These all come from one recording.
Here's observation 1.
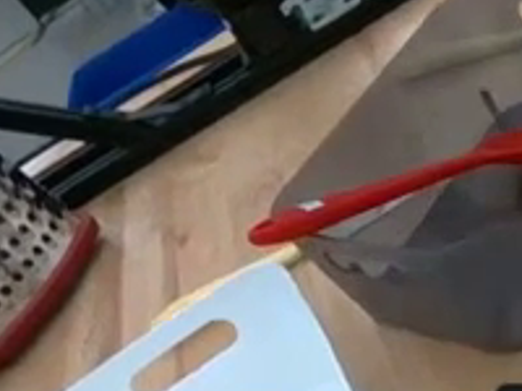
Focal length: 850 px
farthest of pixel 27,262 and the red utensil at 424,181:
pixel 27,262
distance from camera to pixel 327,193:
43.5 cm
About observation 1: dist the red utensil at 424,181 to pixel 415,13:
33.0 cm
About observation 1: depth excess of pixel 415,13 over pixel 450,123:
21.3 cm
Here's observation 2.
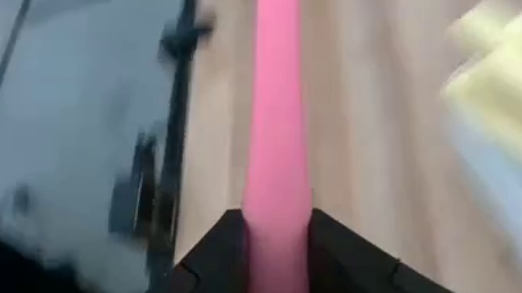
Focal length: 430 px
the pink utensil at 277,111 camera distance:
10.1 cm
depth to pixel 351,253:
8.0 cm
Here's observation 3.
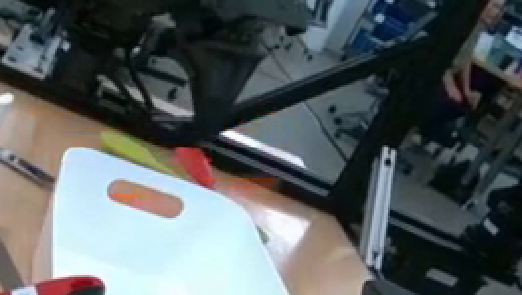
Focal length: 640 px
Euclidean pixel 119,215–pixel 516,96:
510.9 cm
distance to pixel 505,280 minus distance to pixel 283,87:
16.1 cm
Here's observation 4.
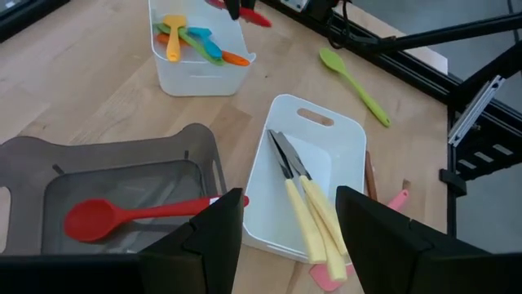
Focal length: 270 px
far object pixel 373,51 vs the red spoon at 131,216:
pixel 373,51
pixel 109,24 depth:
42.7 cm
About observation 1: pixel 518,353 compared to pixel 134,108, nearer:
pixel 518,353
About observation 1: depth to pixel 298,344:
41.7 cm
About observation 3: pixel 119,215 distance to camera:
45.2 cm
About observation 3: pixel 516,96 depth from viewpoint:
513.9 cm
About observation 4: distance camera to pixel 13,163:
24.4 cm
